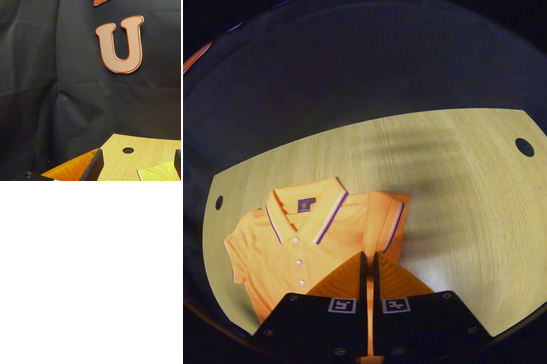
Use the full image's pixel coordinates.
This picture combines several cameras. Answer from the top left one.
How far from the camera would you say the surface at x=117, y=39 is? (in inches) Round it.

Estimated at 18 inches.

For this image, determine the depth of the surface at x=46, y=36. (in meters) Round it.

It's about 0.58 meters away.

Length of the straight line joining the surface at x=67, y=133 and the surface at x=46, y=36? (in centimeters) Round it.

Roughly 54 centimeters in a straight line.

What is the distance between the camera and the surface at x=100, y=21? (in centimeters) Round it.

About 48 centimeters.

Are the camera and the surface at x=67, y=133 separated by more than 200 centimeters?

nope

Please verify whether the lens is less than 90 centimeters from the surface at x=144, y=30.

yep

